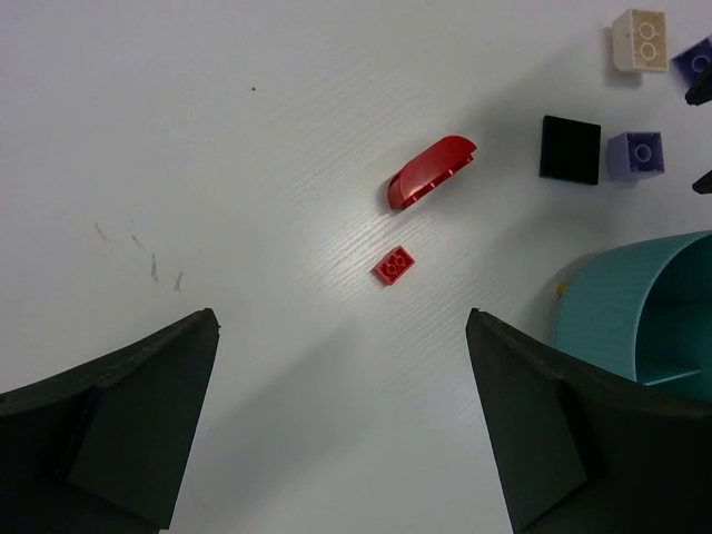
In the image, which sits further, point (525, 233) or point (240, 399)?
point (525, 233)

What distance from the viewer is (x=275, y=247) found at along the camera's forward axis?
0.29 meters

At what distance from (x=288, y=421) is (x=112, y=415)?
211 mm

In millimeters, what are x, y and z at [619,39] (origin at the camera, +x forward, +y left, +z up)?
(339, -204, 179)

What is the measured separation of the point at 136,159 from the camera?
0.28m

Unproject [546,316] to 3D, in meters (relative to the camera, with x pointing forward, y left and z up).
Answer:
(0.324, -0.139, -0.037)

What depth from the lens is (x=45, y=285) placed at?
0.27 metres

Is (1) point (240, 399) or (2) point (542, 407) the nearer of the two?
(2) point (542, 407)

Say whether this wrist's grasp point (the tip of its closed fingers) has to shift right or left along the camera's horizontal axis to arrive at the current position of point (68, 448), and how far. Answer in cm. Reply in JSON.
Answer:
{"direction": "left", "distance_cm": 4.4}

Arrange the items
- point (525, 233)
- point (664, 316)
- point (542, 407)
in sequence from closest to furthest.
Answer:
point (542, 407)
point (664, 316)
point (525, 233)

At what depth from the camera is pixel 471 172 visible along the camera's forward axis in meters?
0.32

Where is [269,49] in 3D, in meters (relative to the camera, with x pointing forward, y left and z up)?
(0.301, 0.063, 0.151)

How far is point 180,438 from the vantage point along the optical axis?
12.0cm

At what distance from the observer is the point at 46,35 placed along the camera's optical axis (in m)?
0.28

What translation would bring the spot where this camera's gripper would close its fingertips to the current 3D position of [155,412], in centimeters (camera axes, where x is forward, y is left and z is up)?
(-4.4, 4.3, -1.7)

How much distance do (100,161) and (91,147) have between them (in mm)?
11

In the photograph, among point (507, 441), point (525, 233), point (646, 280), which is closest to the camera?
point (507, 441)

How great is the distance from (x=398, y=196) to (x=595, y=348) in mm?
151

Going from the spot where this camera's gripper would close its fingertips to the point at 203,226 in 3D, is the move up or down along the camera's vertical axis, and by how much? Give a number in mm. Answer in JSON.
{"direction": "up", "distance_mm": 45}

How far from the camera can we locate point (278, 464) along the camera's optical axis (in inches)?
11.16

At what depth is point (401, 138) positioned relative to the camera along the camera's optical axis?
0.31 m

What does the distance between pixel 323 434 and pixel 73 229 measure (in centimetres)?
20.7

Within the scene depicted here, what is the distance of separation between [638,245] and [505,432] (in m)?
0.23

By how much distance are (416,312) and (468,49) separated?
0.20 m

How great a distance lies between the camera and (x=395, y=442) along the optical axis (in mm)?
298

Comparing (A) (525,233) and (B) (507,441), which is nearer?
(B) (507,441)

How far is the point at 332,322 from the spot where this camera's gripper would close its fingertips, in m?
0.15
